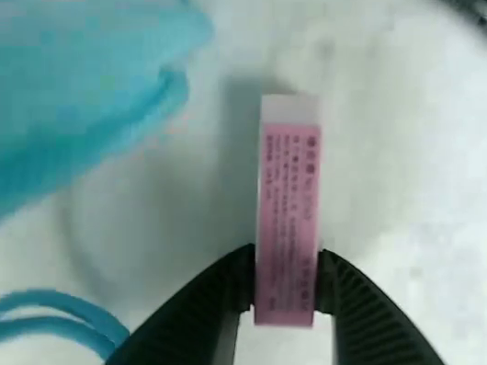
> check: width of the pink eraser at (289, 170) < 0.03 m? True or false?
True
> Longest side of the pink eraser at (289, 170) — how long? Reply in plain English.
The overall length of the pink eraser at (289, 170) works out to 0.06 m.
